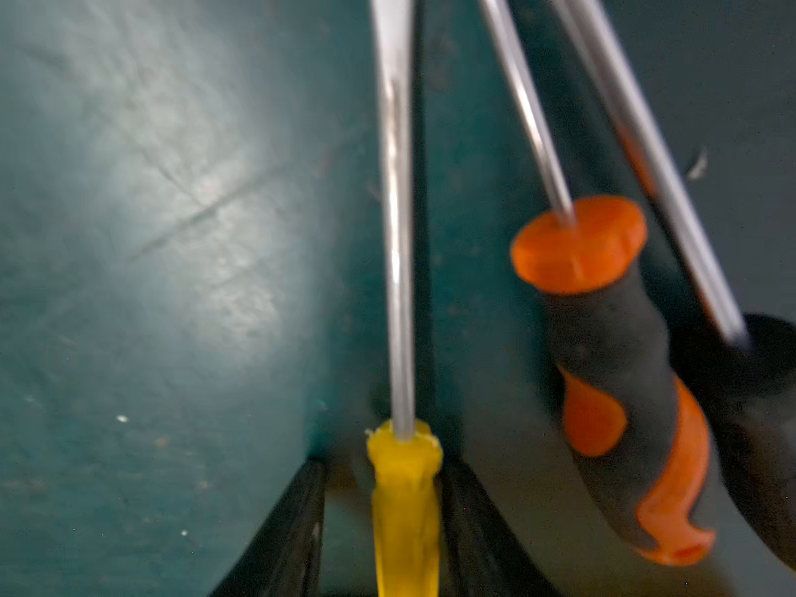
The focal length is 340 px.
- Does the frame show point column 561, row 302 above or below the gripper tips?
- Point column 561, row 302 appears above the gripper tips in the frame.
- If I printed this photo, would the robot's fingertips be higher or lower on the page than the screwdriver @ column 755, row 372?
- In the photo, the robot's fingertips appear lower than the screwdriver @ column 755, row 372.
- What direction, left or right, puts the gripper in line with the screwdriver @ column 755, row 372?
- Right.
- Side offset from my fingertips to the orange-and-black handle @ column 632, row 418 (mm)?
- Estimate: 45 mm to the right.
